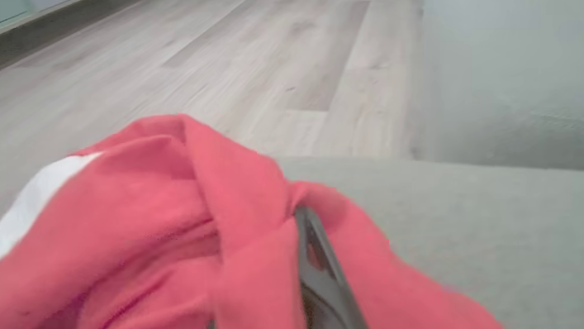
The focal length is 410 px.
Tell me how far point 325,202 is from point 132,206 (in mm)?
54

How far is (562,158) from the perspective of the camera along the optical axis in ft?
1.29

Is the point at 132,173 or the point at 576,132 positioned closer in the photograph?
the point at 132,173

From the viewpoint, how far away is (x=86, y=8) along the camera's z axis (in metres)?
2.56

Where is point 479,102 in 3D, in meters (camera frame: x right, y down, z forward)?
(0.212, -0.070, 0.465)

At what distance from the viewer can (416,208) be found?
248 millimetres

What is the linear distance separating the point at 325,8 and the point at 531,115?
1.78 meters

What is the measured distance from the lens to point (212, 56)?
1.60 metres

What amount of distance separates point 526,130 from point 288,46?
1.31 m

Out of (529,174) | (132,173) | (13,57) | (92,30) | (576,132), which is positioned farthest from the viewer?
(92,30)

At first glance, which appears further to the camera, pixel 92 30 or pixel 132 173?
pixel 92 30

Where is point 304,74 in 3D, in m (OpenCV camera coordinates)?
(0.041, -0.301, 1.382)

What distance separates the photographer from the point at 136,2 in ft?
8.40

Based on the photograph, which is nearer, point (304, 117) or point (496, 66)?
point (496, 66)

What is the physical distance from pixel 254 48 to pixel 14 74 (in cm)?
101.7

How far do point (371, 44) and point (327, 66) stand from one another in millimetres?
272

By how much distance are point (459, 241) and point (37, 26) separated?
2.69m

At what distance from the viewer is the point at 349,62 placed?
1437mm

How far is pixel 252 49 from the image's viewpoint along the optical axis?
1.65 meters

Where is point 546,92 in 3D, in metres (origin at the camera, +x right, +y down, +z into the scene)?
(0.261, -0.073, 0.420)

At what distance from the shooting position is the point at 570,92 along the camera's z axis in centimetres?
40.9

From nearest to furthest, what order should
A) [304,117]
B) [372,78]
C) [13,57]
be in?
[304,117], [372,78], [13,57]

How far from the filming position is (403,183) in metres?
0.27
